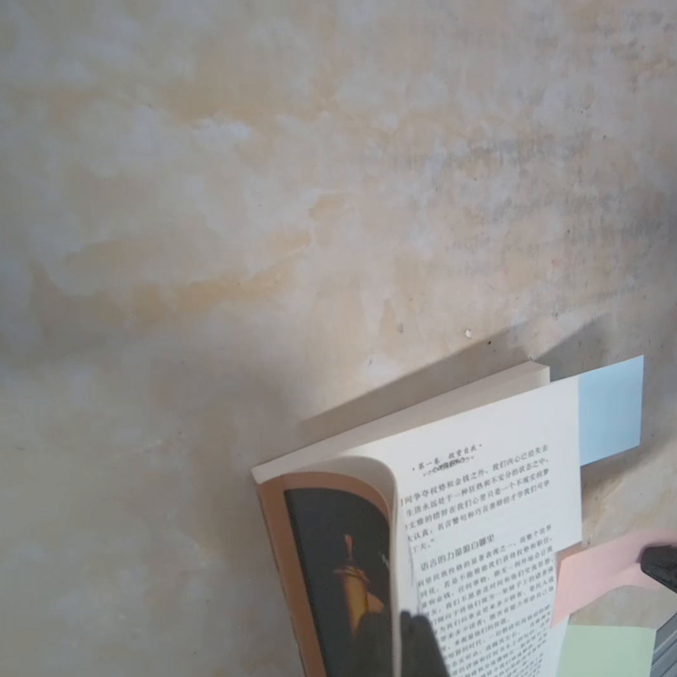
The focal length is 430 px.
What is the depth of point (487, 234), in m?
0.188
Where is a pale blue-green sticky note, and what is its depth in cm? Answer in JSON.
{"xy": [606, 653], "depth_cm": 26.5}
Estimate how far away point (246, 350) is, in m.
0.148
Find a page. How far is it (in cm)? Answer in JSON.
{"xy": [488, 466], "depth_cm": 18.9}
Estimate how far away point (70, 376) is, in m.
0.125
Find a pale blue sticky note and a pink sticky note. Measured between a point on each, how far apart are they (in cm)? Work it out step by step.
Pale blue sticky note: at (611, 387), depth ≈ 24.6 cm
Pink sticky note: at (603, 568), depth ≈ 22.9 cm
Difference in the image plane ≈ 9.1 cm
Depth difference = 24.6 - 22.9 = 1.7 cm
Straight-line distance = √(difference in the image plane² + depth difference²) = √(9.1² + 1.7²) = 9.3 cm
